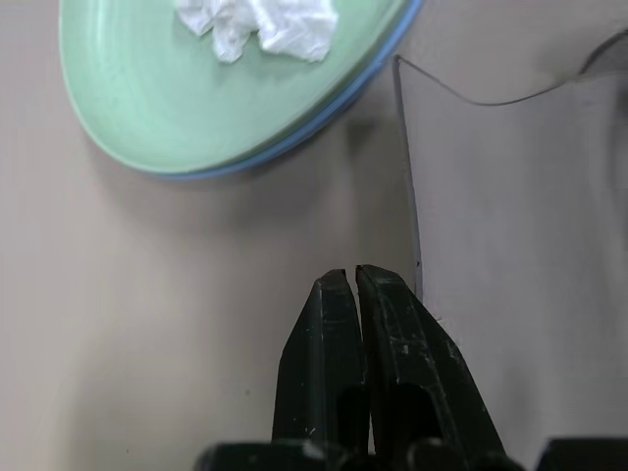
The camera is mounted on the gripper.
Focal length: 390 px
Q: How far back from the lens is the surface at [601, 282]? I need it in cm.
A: 11.3 centimeters
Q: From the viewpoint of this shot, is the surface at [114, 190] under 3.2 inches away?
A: no
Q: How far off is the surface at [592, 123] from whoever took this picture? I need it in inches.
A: 4.5 inches
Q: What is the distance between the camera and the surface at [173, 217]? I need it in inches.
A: 7.0 inches
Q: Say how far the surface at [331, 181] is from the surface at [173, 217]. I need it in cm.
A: 8.2 centimeters
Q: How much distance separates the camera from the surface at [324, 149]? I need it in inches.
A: 5.7 inches
